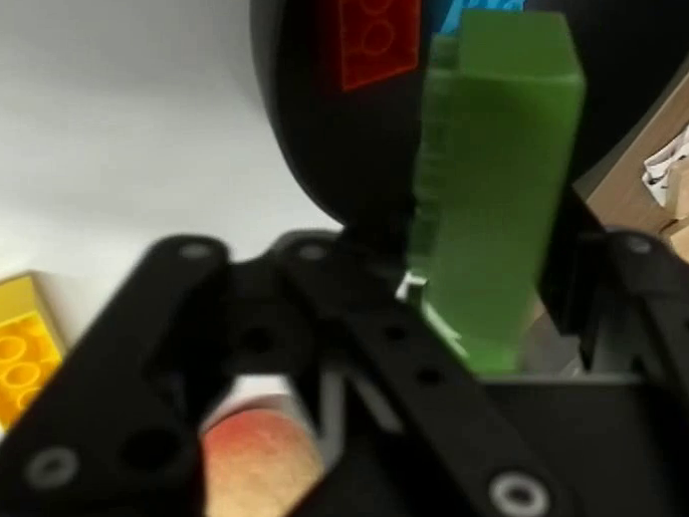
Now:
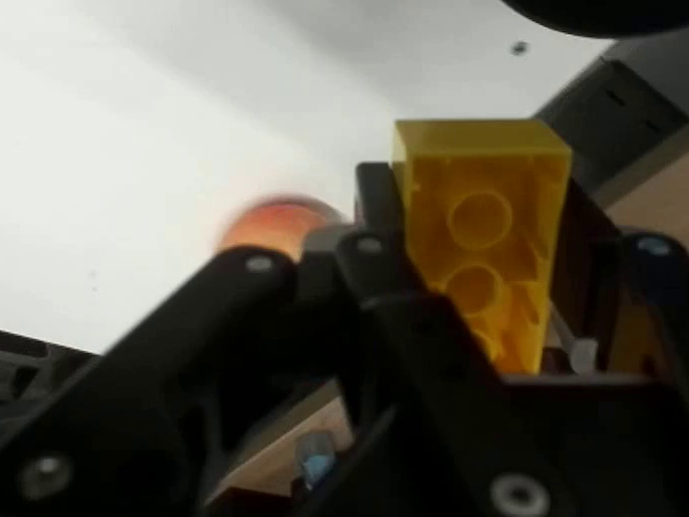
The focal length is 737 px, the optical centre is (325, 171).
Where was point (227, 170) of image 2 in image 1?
hidden
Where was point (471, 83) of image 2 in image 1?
hidden
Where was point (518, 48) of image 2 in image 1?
hidden
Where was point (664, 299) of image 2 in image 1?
on the gripper
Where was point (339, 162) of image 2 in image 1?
hidden
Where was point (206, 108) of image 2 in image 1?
hidden
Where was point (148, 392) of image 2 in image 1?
on the gripper
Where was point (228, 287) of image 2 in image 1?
on the gripper
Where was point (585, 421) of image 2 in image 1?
on the gripper
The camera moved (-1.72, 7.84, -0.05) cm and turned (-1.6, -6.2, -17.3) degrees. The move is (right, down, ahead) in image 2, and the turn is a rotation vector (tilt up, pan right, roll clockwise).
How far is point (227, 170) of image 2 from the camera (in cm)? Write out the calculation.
Match in image 1: hidden, so can't triangulate
Depth by eye ≈ 35.6 cm
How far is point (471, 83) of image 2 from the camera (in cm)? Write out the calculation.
Match in image 1: hidden, so can't triangulate
Depth by eye ≈ 34.3 cm
